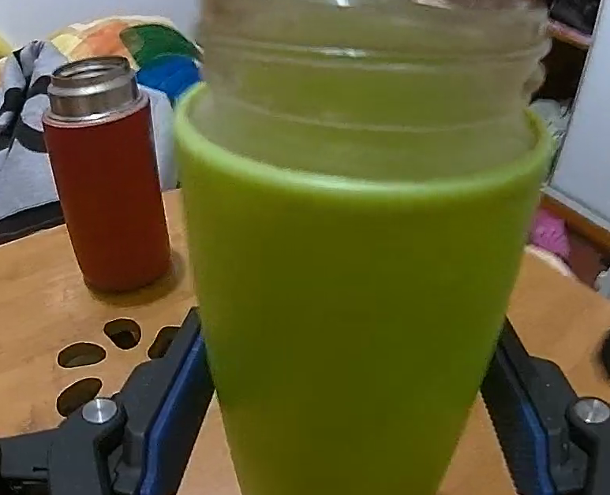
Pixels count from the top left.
The distance from the camera to point <141, 158> is 24.4 cm.
The distance between the lens and point <162, 314> is 26.5 cm.
The segment joining point <494, 445> and point <162, 314> has a length of 18.6 cm.
Going straight from point <90, 426> to point <558, 56> covers 185.8 cm.
The estimated depth of point <494, 445> from the camera is 19.6 cm.
The camera's distance to point <580, 193> comes out to 138.0 cm.
